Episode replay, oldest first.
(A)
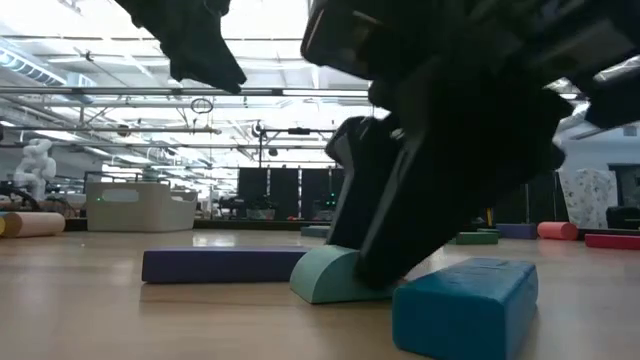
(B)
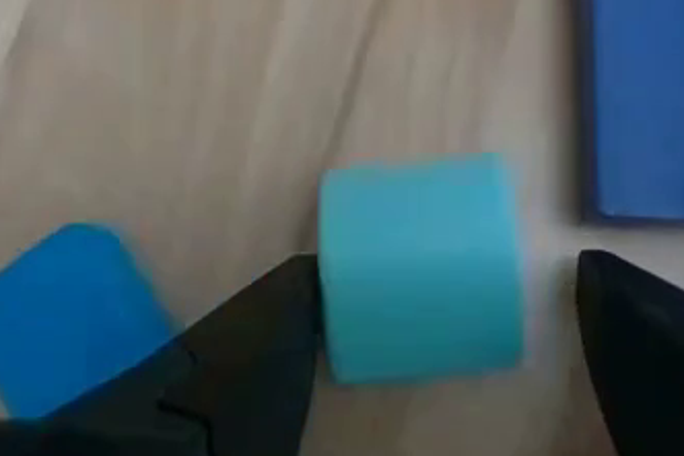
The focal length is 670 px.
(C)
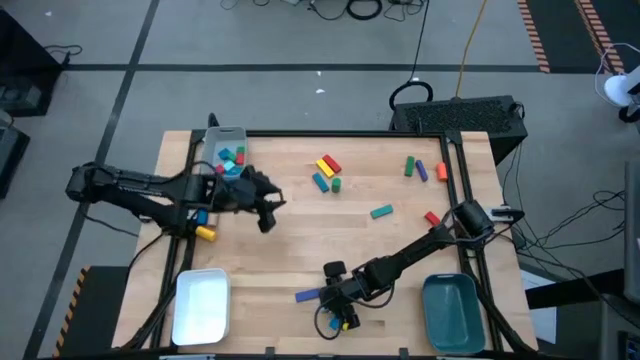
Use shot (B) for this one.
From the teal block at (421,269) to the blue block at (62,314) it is 56 mm.
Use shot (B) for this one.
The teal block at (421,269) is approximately 29 mm in width.
